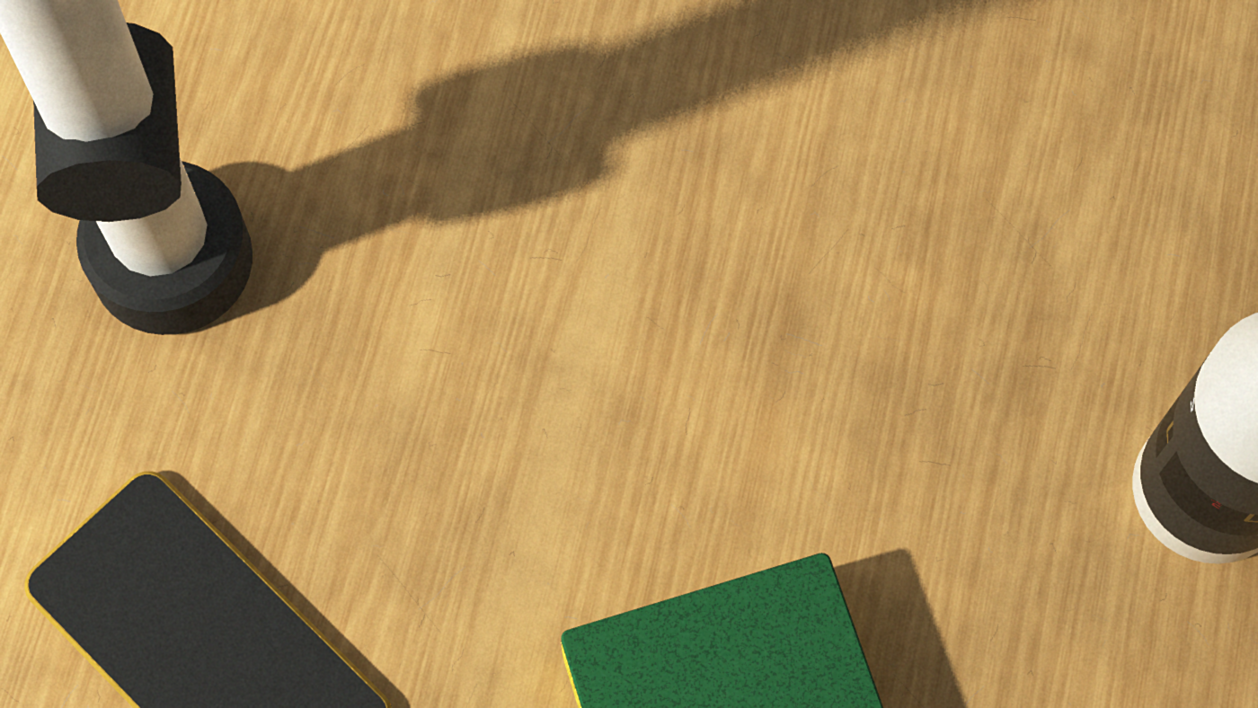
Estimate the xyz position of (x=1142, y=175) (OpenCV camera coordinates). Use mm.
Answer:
(229, -80, 989)

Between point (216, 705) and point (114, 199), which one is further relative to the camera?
point (216, 705)

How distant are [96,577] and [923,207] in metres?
0.39

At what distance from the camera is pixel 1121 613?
0.92 meters

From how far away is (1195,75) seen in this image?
39.64 inches

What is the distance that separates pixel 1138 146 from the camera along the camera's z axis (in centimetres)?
99.4

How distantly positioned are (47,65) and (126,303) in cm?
19.1

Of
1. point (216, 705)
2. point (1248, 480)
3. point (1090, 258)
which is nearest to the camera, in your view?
point (1248, 480)

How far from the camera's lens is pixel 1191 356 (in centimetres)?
95.9

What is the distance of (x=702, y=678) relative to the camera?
0.88 m

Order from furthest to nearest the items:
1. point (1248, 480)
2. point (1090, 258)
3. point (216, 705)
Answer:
point (1090, 258) > point (216, 705) > point (1248, 480)

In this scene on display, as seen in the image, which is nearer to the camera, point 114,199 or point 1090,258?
point 114,199

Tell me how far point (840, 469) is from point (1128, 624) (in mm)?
135

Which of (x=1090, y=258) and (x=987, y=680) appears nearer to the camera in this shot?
(x=987, y=680)

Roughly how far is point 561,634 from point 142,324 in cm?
22.3

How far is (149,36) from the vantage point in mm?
838

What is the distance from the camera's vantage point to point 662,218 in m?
0.98

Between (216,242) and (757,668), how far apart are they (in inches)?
11.39

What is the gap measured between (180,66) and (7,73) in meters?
0.08

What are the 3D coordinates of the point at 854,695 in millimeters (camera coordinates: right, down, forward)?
(89, 135, 874)

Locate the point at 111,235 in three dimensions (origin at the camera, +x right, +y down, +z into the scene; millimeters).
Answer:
(-209, -48, 898)

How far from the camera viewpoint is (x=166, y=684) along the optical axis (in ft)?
2.95

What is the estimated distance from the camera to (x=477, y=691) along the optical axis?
2.974 feet
